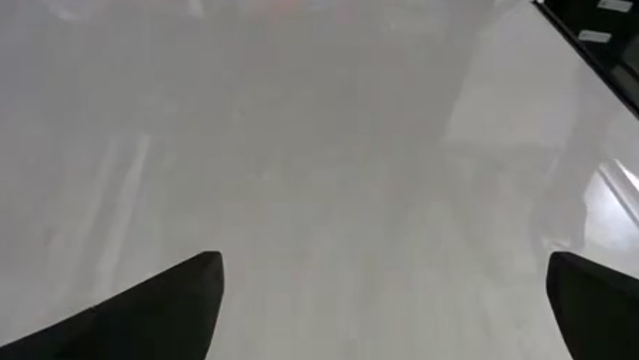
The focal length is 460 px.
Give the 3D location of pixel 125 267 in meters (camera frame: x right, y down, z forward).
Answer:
(-0.074, 0.033, 0.176)

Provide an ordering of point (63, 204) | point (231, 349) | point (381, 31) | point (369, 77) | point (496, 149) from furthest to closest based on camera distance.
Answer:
1. point (381, 31)
2. point (369, 77)
3. point (496, 149)
4. point (63, 204)
5. point (231, 349)

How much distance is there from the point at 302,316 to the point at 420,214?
8.1 centimetres

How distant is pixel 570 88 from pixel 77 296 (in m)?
0.345

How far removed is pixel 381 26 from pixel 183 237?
0.254m

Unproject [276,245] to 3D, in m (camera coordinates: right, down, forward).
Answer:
(-0.018, 0.028, 0.195)

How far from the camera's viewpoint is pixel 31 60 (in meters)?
0.266

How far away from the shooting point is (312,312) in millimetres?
174

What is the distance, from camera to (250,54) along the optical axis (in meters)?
0.307

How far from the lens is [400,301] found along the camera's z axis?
18.3 cm

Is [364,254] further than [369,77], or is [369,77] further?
[369,77]

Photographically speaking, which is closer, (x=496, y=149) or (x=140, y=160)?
(x=140, y=160)

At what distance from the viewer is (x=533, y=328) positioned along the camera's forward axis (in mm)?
182

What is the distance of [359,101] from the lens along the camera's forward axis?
0.935 ft

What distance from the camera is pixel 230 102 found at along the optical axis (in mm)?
265

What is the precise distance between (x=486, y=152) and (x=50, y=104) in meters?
0.238

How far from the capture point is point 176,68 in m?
0.281

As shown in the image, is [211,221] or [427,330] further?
[211,221]

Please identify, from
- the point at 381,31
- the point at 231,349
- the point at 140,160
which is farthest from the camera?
the point at 381,31

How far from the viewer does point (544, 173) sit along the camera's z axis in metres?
0.258

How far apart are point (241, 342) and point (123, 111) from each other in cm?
14.6

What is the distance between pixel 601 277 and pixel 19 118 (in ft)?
0.825

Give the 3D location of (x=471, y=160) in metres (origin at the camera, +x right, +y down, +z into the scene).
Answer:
(0.086, -0.011, 0.257)
